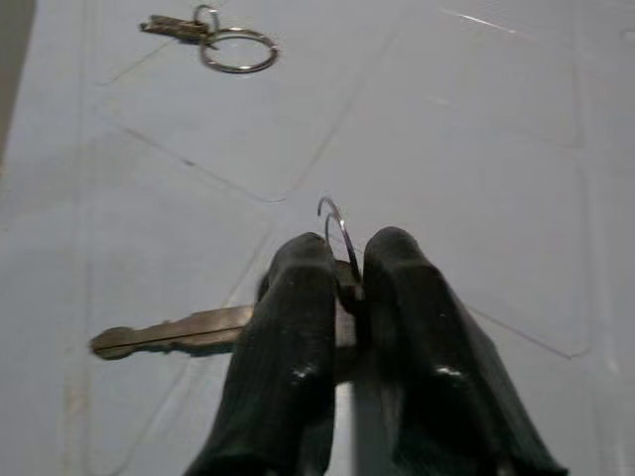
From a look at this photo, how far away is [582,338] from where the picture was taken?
11.6 cm

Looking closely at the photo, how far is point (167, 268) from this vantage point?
4.69 inches

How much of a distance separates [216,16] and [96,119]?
0.103m

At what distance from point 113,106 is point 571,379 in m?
0.189

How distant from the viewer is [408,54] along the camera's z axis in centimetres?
21.8

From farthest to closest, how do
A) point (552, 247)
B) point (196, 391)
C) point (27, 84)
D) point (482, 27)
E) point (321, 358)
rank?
point (482, 27) > point (27, 84) > point (552, 247) > point (196, 391) > point (321, 358)

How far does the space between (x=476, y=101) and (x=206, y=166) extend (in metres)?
0.132

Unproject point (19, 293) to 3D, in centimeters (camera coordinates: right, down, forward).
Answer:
(-8.2, 1.6, 11.0)

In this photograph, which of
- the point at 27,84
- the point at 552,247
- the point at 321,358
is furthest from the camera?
the point at 27,84

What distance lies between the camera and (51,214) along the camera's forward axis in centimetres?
12.8

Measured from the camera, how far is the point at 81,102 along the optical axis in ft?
0.551

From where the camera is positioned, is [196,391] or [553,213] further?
[553,213]

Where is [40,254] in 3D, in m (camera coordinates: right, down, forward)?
(-0.082, 0.006, 0.119)

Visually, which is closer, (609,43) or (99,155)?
(99,155)

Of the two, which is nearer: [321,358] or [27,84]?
[321,358]

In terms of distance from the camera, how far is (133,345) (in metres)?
0.103

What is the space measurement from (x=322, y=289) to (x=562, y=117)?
0.180m

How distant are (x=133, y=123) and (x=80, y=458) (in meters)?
0.121

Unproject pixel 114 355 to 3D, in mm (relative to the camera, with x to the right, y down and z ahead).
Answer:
(-51, 30, 101)

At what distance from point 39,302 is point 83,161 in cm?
5.9

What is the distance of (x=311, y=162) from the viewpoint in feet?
0.506

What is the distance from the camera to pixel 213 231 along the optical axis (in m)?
0.129

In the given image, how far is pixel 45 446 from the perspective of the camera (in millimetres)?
88
